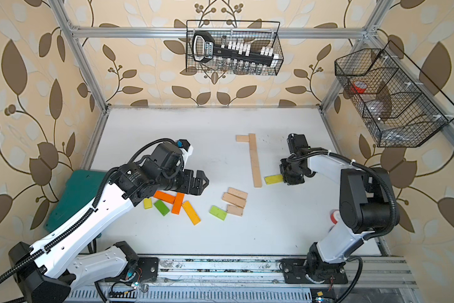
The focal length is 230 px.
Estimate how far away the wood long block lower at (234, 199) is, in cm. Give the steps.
Real span ≈ 9.2 cm
Endpoints: (222, 195), (245, 203)
Apparent span = √((245 - 222)² + (203 - 195)²) = 24 px
Distance = focal length · real span / apparent span = 230 · 9.2 / 24 = 88.2 cm
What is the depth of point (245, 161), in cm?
102.0
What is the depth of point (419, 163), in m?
0.724
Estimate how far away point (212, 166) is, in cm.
101.5
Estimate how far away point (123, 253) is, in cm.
65.1
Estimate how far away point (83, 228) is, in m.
0.426
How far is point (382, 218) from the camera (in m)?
0.476
